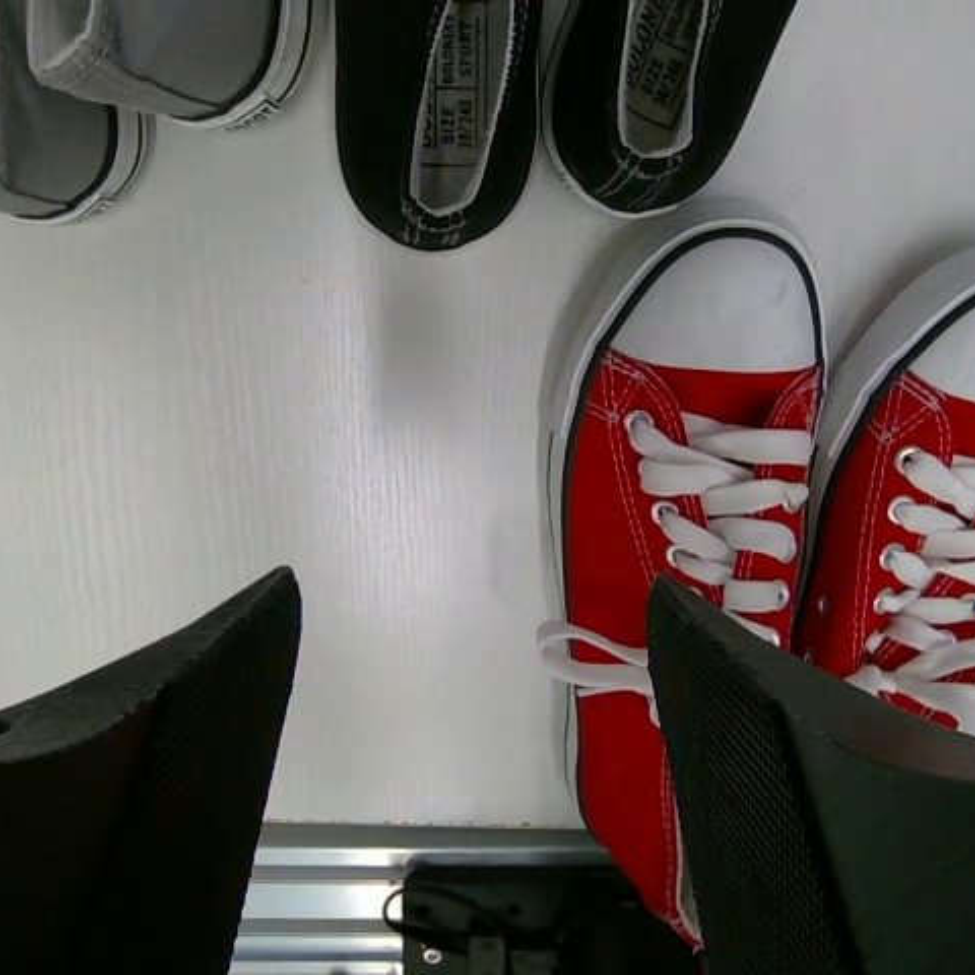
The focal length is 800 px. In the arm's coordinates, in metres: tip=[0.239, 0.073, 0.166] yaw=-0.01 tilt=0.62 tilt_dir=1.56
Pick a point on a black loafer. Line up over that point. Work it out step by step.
Black loafer: at (437, 106)
Spot straight below the gripper: (476, 430)
Error right in the image ≈ -0.011 m
Error up in the image ≈ 0.100 m
Image right, in the arm's axes = (cos(yaw), sin(yaw)) = (cos(-0.01), sin(-0.01)) = (1.000, -0.010)
Image up, in the arm's axes = (-sin(yaw), cos(yaw)) = (0.010, 1.000)
Move = error right × image right + error up × image up = -0.011 × (1.000, -0.010) + 0.100 × (0.010, 1.000) = (-0.010, 0.100) m
New position = tip + move = (0.239, 0.073) + (-0.010, 0.100) = (0.229, 0.173) m
Length of the move = √((-0.010)² + 0.100²) = 0.100 m
Lined up before the move (within 0.02 m)? 0.100 ≥ 0.02, so no
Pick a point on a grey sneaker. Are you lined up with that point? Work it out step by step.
Grey sneaker: at (200, 61)
Spot straight below the gripper: (476, 430)
Error right in the image ≈ -0.079 m
Error up in the image ≈ 0.113 m
Image right, in the arm's axes = (cos(yaw), sin(yaw)) = (cos(-0.01), sin(-0.01)) = (1.000, -0.010)
Image up, in the arm's axes = (-sin(yaw), cos(yaw)) = (0.010, 1.000)
Move = error right × image right + error up × image up = -0.079 × (1.000, -0.010) + 0.113 × (0.010, 1.000) = (-0.078, 0.114) m
New position = tip + move = (0.239, 0.073) + (-0.078, 0.114) = (0.161, 0.187) m
Length of the move = √((-0.078)² + 0.114²) = 0.138 m
Lined up (within 0.02 m)? 0.138 ≥ 0.02, so no
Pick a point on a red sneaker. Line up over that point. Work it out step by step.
Red sneaker: at (681, 401)
Spot straight below the gripper: (476, 430)
Error right in the image ≈ 0.066 m
Error up in the image ≈ 0.018 m
Image right, in the arm's axes = (cos(yaw), sin(yaw)) = (cos(-0.01), sin(-0.01)) = (1.000, -0.010)
Image up, in the arm's axes = (-sin(yaw), cos(yaw)) = (0.010, 1.000)
Move = error right × image right + error up × image up = 0.066 × (1.000, -0.010) + 0.018 × (0.010, 1.000) = (0.066, 0.017) m
New position = tip + move = (0.239, 0.073) + (0.066, 0.017) = (0.305, 0.090) m
Length of the move = √(0.066² + 0.017²) = 0.068 m
Lined up before the move (within 0.02 m)? 0.068 ≥ 0.02, so no
